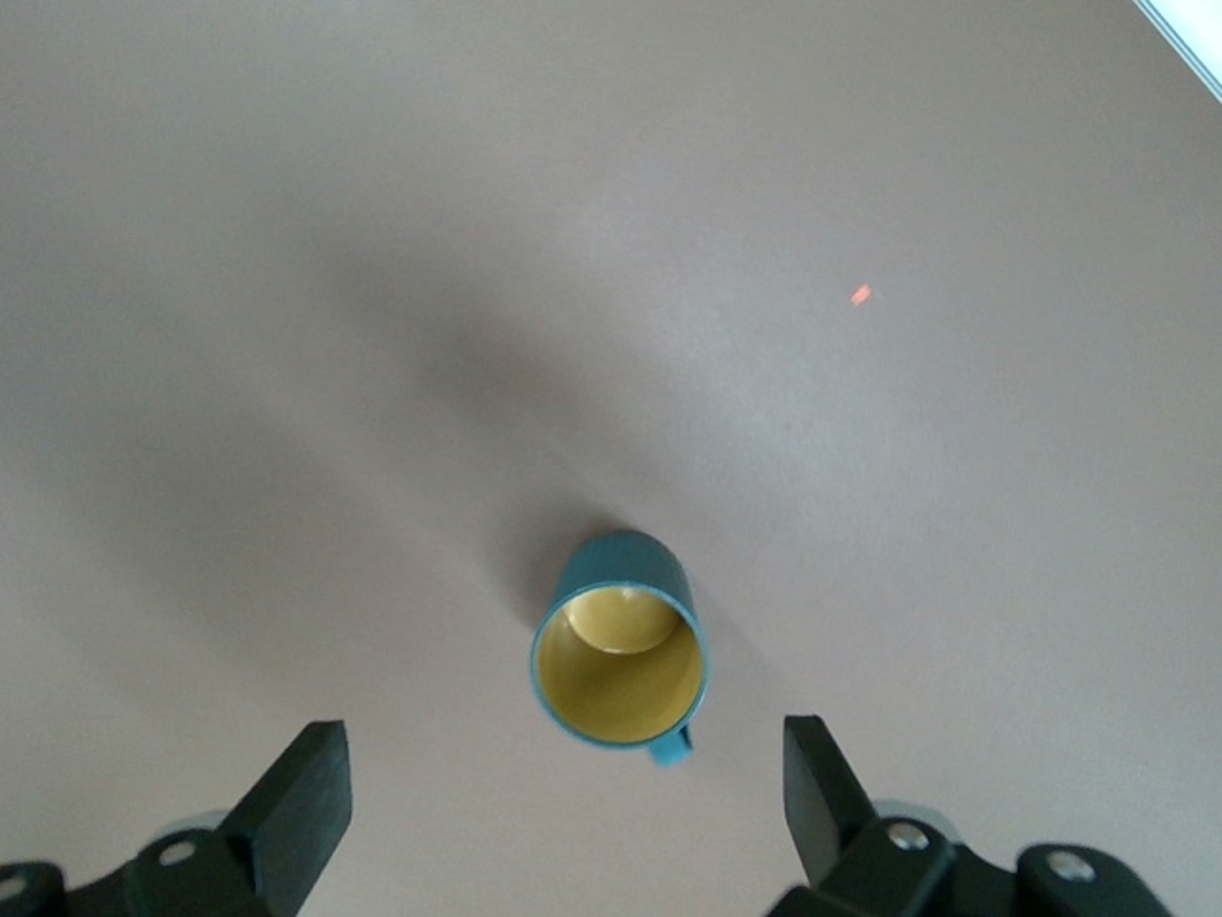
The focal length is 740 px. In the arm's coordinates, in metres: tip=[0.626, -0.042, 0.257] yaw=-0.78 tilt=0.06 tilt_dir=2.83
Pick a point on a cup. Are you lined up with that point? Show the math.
Cup: at (617, 650)
Going straight down, the gripper lands at: (616, 505)
Offset right in the image ~ 0.000 m
Offset up in the image ~ -0.082 m
Image right, in the arm's axes = (cos(yaw), sin(yaw)) = (cos(-0.78), sin(-0.78)) = (0.711, -0.703)
Image up, in the arm's axes = (-sin(yaw), cos(yaw)) = (0.703, 0.711)
Move = offset right * image right + offset up * image up = 0.000 * (0.711, -0.703) + (-0.082) * (0.703, 0.711) = (-0.058, -0.058) m
New position = tip + move = (0.626, -0.042) + (-0.058, -0.058) = (0.568, -0.100) m
Distance to move = sqrt((-0.058)**2 + (-0.058)**2) = 0.082 m
Lined up (within 0.02 m)? 0.082 >= 0.02, so no
